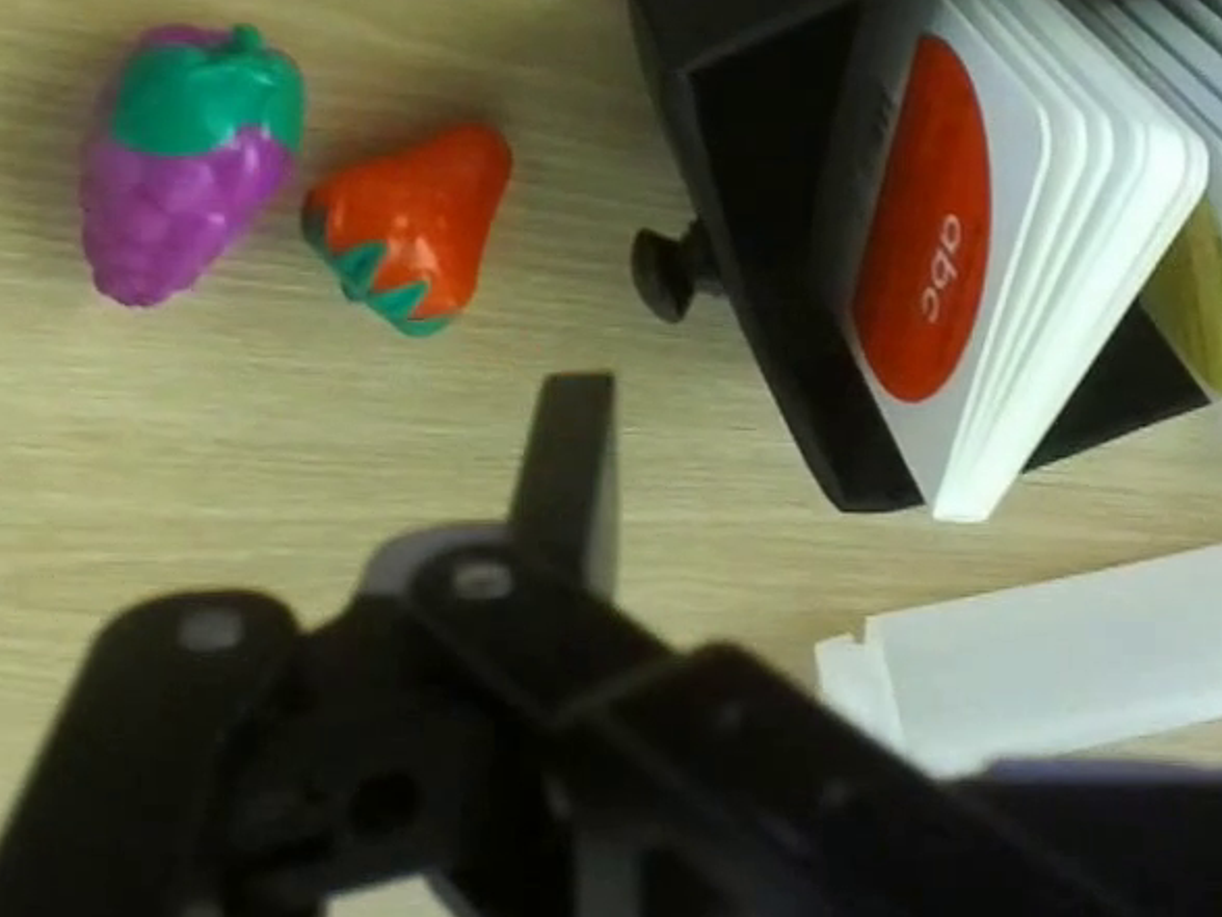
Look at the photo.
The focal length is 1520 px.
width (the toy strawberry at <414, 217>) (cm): 4.2
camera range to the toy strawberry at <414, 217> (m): 0.345
